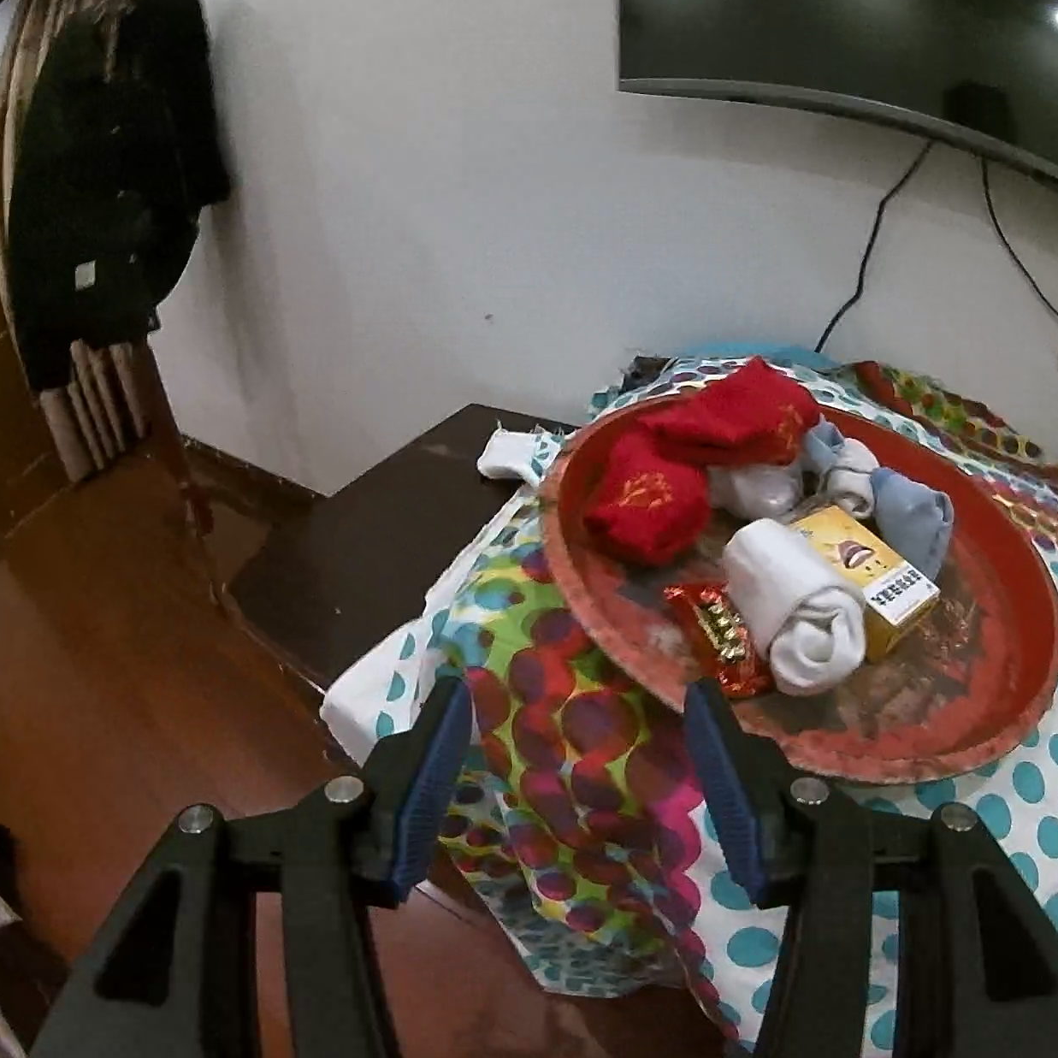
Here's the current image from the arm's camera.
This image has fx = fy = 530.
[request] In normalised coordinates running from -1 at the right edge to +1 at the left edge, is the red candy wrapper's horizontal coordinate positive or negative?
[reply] Negative.
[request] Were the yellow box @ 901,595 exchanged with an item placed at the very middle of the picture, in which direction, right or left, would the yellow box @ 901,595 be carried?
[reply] Left.
